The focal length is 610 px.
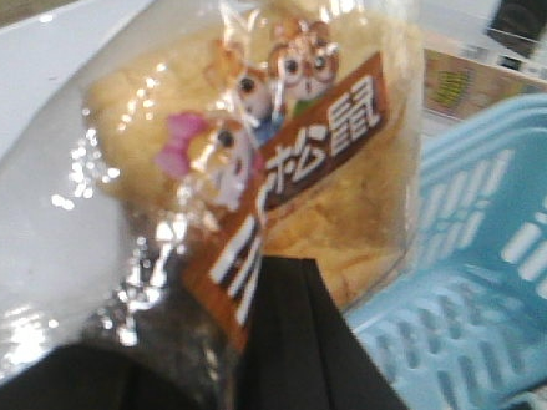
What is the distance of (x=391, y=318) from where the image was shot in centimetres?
52.4

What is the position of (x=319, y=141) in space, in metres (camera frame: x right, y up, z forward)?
(0.010, 0.013, 0.130)

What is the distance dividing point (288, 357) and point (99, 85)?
0.211 feet

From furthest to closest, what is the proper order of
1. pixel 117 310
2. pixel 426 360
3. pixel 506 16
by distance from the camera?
pixel 506 16 > pixel 426 360 > pixel 117 310

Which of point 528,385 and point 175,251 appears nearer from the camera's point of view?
point 175,251

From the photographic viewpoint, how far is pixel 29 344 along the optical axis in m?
0.211

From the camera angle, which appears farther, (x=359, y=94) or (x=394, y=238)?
(x=394, y=238)

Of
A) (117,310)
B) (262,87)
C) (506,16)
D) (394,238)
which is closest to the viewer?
(117,310)

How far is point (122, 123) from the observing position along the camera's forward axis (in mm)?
109

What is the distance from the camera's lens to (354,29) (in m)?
0.131

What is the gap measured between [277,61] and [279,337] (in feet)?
0.186

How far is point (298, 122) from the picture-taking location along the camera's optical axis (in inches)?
4.89

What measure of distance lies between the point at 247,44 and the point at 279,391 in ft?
0.231

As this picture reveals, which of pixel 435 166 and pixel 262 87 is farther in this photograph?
pixel 435 166

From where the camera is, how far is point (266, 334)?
0.090 m

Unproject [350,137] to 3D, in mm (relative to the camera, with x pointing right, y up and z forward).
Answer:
(17, 15, 135)

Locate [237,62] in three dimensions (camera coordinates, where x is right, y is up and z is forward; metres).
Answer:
(-0.007, 0.028, 0.118)

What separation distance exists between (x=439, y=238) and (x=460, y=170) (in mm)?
88

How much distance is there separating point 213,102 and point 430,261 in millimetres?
434

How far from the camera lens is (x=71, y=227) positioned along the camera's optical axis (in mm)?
214

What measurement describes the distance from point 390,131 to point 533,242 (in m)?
0.394

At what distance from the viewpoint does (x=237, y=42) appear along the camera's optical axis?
12.1cm

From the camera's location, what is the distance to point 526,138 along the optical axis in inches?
17.06
